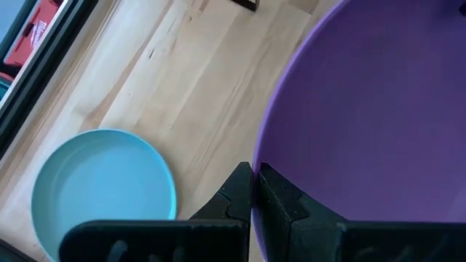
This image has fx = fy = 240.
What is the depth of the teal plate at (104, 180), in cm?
30.5
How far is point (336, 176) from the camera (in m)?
0.133
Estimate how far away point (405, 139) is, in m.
0.139
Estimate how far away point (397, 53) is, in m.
0.120
